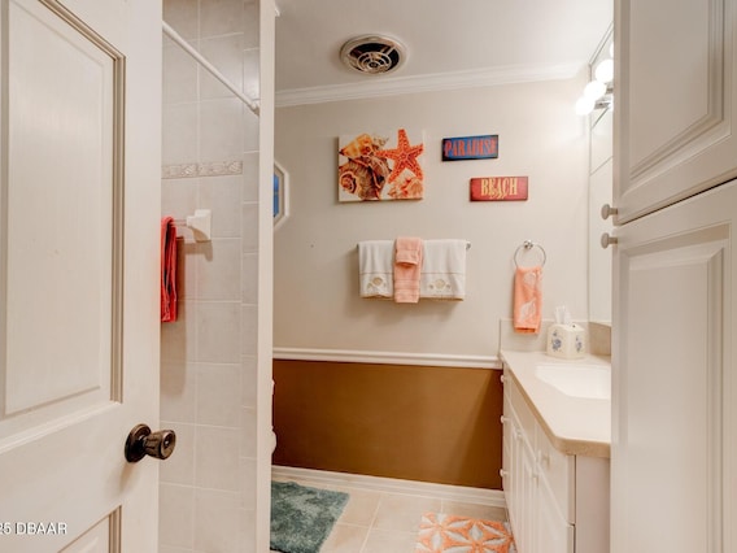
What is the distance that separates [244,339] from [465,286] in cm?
123

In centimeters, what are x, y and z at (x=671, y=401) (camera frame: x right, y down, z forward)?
(47, 19, 54)

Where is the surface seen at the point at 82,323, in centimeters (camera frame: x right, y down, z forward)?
(-44, 7, 56)

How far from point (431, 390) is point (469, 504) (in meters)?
0.65

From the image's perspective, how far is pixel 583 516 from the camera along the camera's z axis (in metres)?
0.84

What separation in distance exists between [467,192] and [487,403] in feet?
4.01

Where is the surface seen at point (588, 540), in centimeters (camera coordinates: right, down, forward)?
(53, 63, 83)

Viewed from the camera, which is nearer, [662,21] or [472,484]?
[662,21]

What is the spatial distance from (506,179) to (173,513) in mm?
2279

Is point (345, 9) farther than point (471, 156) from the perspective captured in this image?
No

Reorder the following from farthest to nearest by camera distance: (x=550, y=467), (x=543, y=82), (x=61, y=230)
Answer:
(x=543, y=82) > (x=550, y=467) > (x=61, y=230)

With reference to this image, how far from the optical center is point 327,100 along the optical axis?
2235mm

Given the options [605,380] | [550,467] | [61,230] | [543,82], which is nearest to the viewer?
[61,230]

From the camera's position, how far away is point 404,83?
212 centimetres

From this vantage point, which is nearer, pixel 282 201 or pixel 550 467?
pixel 550 467

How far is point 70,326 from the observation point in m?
0.54

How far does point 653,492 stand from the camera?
578 millimetres

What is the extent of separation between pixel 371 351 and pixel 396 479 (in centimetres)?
77

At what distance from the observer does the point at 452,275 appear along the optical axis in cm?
202

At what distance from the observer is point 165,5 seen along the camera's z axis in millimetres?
1536

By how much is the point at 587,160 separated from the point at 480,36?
87 centimetres

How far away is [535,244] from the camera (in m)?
1.99

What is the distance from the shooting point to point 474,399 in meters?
2.03
